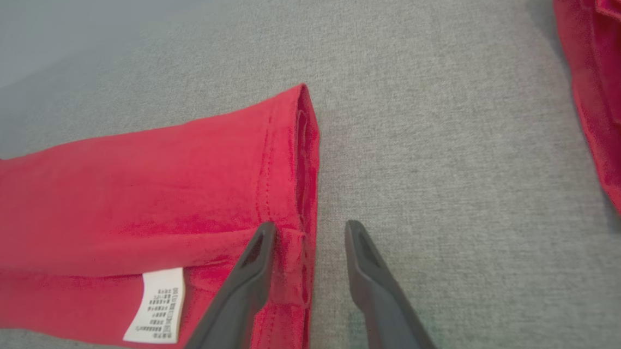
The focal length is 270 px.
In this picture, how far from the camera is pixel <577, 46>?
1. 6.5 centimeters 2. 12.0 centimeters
2
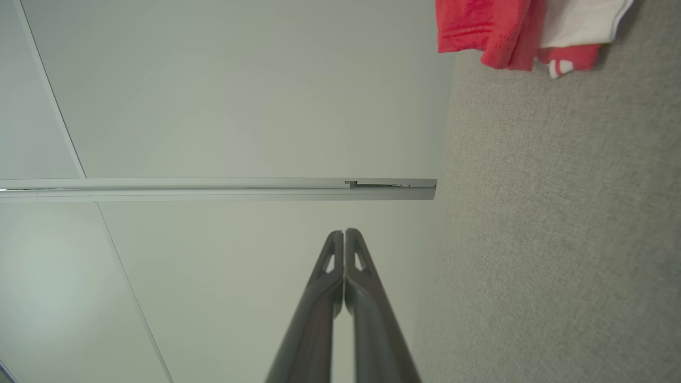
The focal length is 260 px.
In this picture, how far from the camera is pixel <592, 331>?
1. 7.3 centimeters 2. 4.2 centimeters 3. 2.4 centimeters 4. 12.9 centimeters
4
